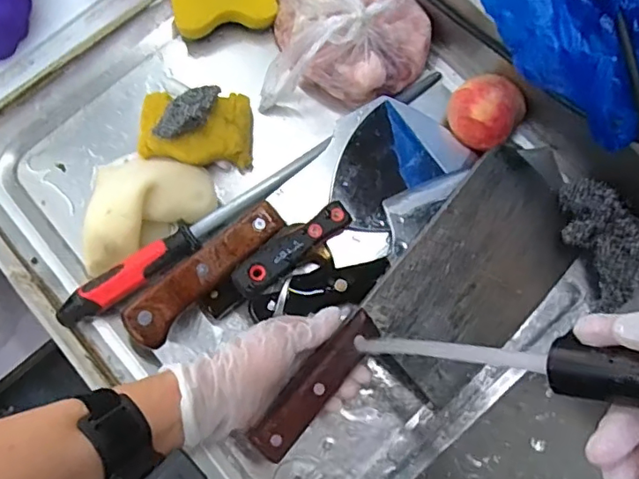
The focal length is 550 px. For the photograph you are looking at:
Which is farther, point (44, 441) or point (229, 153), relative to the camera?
point (229, 153)

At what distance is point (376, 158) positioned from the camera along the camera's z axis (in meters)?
0.52

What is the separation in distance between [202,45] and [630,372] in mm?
494

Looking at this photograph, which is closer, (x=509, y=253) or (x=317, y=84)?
(x=509, y=253)

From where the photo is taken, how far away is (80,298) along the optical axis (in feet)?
1.58

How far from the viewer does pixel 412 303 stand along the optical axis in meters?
0.48

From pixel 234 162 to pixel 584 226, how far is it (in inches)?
12.84

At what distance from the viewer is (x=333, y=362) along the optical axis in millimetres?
450

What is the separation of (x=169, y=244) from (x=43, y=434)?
210mm

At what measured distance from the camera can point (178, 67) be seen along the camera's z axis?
0.57 m

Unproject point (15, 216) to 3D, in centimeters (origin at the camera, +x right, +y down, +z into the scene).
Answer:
(-29.9, -2.3, 53.2)

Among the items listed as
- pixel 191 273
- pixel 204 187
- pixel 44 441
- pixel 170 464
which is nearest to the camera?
pixel 44 441

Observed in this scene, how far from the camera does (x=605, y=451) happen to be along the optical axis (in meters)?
0.26

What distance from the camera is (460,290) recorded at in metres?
0.49

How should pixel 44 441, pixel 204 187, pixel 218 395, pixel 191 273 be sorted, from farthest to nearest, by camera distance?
1. pixel 204 187
2. pixel 191 273
3. pixel 218 395
4. pixel 44 441

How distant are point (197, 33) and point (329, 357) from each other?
13.72 inches

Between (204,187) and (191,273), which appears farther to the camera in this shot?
(204,187)

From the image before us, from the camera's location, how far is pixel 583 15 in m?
0.44

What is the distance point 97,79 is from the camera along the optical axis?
568 millimetres

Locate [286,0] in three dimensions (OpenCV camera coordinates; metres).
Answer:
(-0.032, -0.237, 0.545)

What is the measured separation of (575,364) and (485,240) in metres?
0.23

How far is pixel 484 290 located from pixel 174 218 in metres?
0.29

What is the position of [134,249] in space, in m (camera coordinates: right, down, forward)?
(-0.172, 0.009, 0.507)
